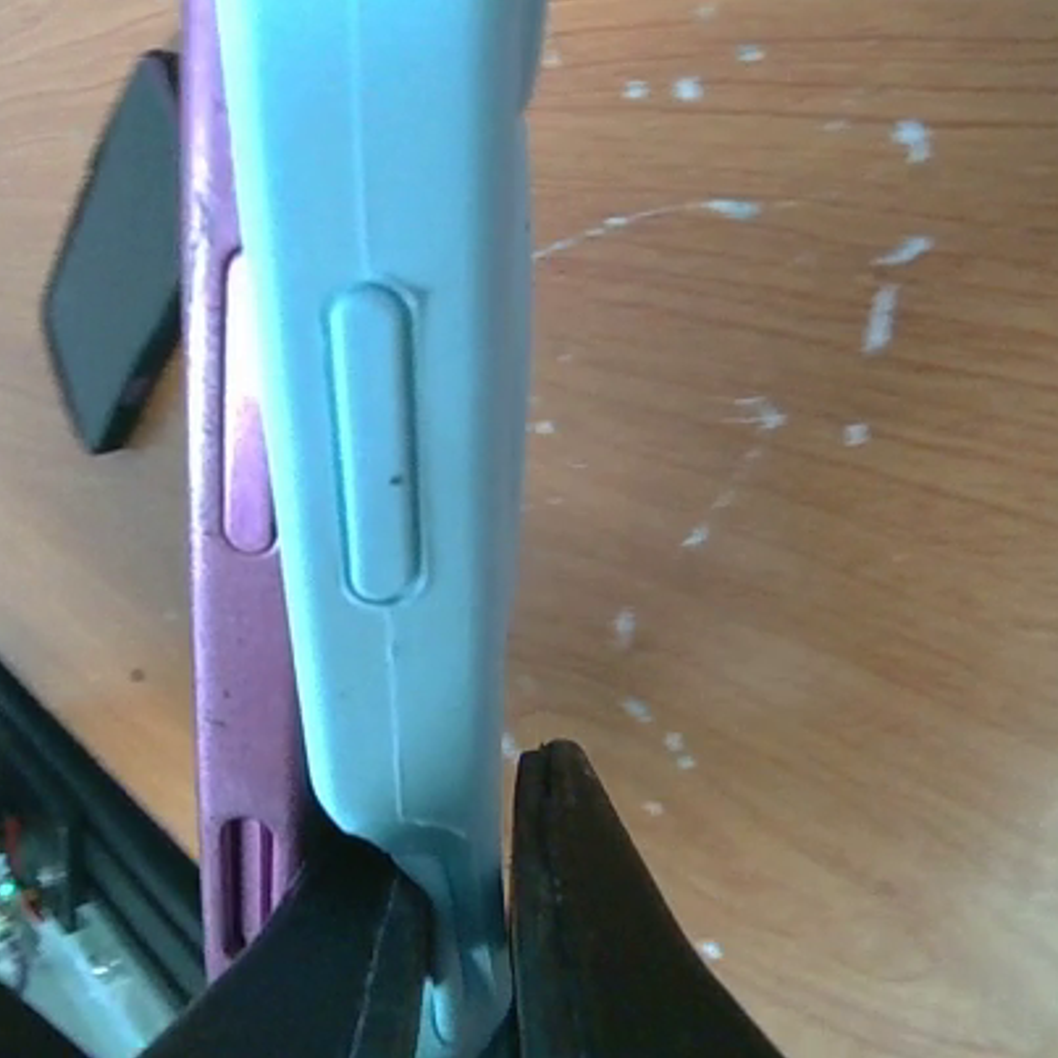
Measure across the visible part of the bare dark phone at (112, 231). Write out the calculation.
True size ≈ 12.8 cm
Opposite edges: (105, 450), (117, 106)
Size in the image = √((117 − 105)² + (450 − 106)²) = 344 px
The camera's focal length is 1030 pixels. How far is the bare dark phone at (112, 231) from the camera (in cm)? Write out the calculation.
Distance from the camera = focal length × true size / size in the image = 1030 × 12.8 / 344 = 38.3 cm
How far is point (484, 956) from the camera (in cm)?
7.2
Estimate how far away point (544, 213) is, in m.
0.22
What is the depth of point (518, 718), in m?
0.25
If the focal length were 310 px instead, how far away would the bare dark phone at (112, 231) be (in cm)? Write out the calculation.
Distance from the camera = focal length × true size / size in the image = 310 × 12.8 / 344 = 11.5 cm
